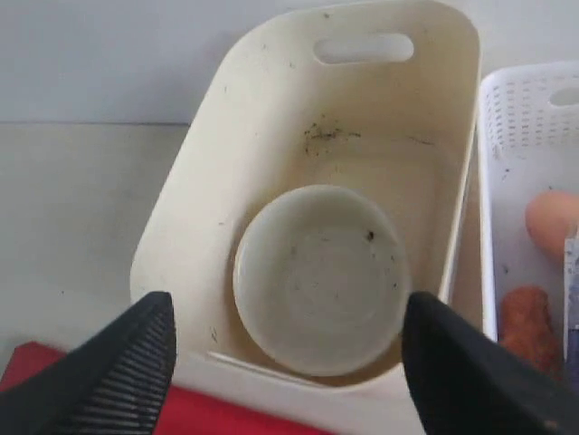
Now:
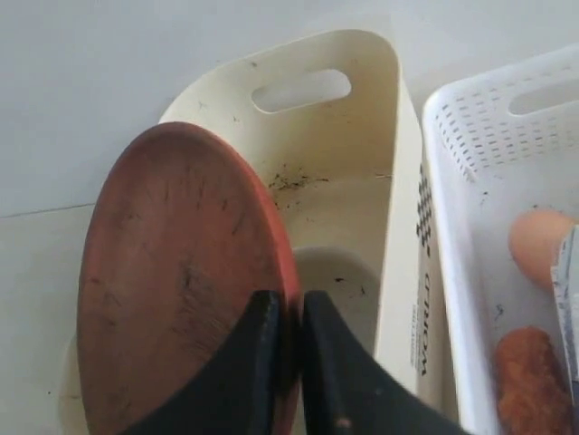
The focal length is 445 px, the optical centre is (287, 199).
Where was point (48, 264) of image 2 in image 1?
[64, 173]
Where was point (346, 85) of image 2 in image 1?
[408, 51]
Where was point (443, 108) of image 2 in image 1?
[494, 89]
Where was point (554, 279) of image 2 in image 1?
[567, 249]
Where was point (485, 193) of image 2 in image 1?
[507, 170]
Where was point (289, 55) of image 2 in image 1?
[365, 14]
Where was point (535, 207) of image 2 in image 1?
[550, 188]
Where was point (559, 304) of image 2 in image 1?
[568, 269]
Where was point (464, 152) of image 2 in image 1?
[498, 131]
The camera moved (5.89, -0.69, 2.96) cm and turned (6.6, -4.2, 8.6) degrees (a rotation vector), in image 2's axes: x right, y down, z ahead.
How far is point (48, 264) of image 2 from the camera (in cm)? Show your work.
Match in image 1: (64, 173)
Lens distortion: small
Corrected for the turn = (64, 173) rotated by (-6.6, 4.2, -8.6) degrees = (105, 254)
Shift in x = 105 − 48 = 57 px
Pixels from centre = 105 − 287 = -182 px
Depth = (focal length × move right − pixels from centre × move ahead) / shift = (445 × 5.89 − (-182) × 2.96) / 57 = (2621.05 − (-538.72)) / 57 = 3159.77 / 57 = 55.4 cm
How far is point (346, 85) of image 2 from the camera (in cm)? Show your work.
Match in image 1: (408, 51)
Lens distortion: small
Corrected for the turn = (408, 51) rotated by (-6.6, 4.2, -8.6) degrees = (419, 85)
Shift in x = 419 − 346 = 73 px
Pixels from centre = 419 − 287 = 132 px
Depth = (focal length × move right − pixels from centre × move ahead) / shift = (445 × 5.89 − 132 × 2.96) / 73 = (2621.05 − 390.72) / 73 = 2230.33 / 73 = 30.6 cm
